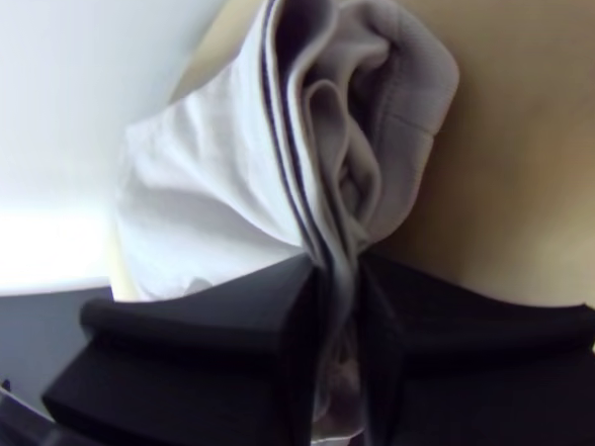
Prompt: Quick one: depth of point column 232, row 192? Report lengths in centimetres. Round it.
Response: 14 cm

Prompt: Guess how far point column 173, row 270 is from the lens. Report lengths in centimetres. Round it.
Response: 19 cm

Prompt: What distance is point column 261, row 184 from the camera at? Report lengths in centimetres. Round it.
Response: 13 cm

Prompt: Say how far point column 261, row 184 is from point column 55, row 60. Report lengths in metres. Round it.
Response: 0.27 m

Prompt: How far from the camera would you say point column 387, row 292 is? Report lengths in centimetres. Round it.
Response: 6 cm

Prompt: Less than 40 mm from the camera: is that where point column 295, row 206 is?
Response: no

